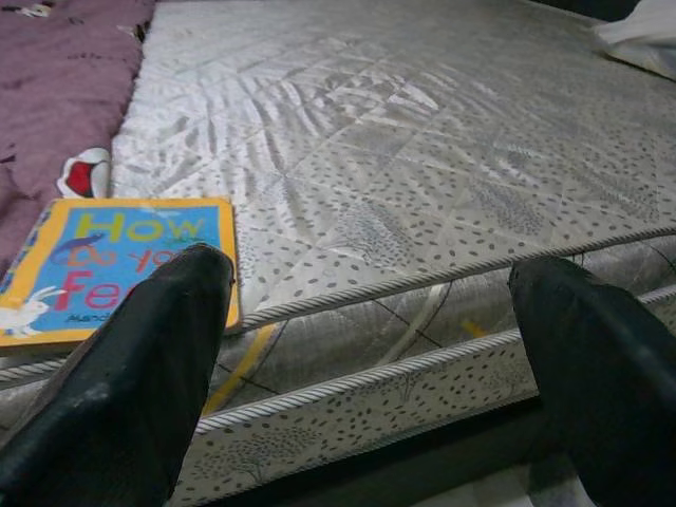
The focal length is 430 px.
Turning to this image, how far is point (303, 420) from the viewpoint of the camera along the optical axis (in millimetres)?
351

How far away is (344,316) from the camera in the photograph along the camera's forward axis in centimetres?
33.4

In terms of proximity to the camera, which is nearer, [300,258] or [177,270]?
[177,270]

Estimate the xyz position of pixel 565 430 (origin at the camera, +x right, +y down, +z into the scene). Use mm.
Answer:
(42, 34, 80)

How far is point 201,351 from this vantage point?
81mm

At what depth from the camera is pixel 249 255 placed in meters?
0.38

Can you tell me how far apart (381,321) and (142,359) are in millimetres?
292

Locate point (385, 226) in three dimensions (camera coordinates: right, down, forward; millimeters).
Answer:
(43, -21, 413)

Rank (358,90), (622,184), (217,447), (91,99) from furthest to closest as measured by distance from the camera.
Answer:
(358,90)
(91,99)
(622,184)
(217,447)

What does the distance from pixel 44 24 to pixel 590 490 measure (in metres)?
1.13

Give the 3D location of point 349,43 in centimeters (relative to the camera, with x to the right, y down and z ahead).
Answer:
(1.9, -45.4, 94.9)

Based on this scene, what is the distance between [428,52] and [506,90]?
25.4 centimetres

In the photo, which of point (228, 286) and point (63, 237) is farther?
point (63, 237)

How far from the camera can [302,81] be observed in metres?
0.74

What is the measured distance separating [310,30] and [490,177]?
747 mm

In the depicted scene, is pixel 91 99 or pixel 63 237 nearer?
pixel 63 237

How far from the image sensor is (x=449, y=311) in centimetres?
35.7

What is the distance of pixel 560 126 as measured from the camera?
2.059 ft

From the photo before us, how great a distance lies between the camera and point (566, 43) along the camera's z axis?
1055 millimetres

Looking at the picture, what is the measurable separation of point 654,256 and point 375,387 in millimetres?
305

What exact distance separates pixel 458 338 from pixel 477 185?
19.2cm

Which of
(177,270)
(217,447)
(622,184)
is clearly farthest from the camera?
(622,184)

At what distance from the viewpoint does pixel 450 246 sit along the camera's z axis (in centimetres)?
39.5
